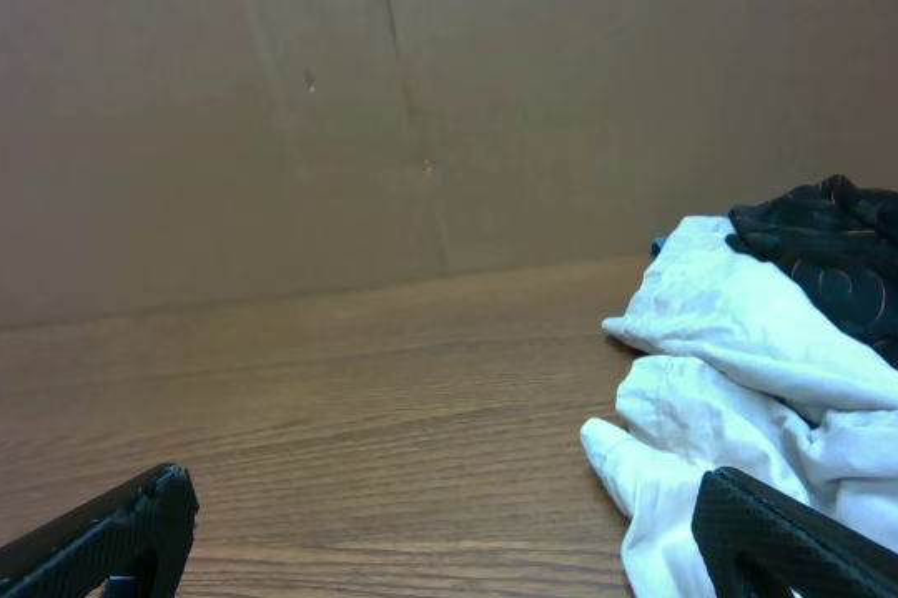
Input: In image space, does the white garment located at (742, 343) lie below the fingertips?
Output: No.
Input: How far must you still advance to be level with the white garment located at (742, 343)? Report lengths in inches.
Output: Around 8.4 inches.
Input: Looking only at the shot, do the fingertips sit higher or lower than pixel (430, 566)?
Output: Higher.
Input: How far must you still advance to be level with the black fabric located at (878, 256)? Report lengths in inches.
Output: Around 11.7 inches.
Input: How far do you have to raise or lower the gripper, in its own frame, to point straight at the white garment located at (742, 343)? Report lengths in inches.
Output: 3.5 inches down.
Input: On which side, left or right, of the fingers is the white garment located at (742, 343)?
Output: Right.
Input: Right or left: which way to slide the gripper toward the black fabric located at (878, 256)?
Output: Right.
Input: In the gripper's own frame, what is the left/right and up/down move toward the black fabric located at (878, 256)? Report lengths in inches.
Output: 12.4 inches right; 2.5 inches down.
